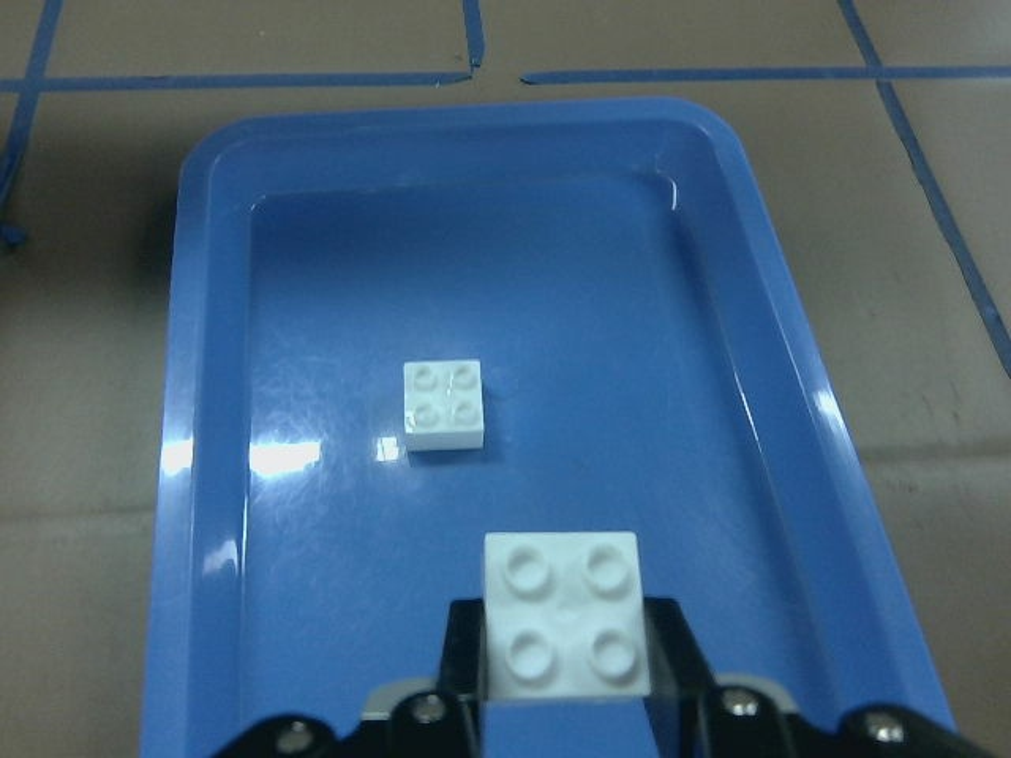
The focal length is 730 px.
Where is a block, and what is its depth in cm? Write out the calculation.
Pixel: (563, 591)
Endpoints: (564, 532), (569, 698)
Apparent size = √((569 − 564)² + (698 − 532)²) = 166 px
True size ≈ 3.1 cm
Depth = focal length × true size ÷ apparent size = 730 × 3.1 ÷ 166 = 13.6 cm
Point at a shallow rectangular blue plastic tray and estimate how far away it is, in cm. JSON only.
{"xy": [585, 248], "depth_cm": 36.3}
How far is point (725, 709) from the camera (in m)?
0.11
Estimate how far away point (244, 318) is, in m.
0.33
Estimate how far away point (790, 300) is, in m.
0.32
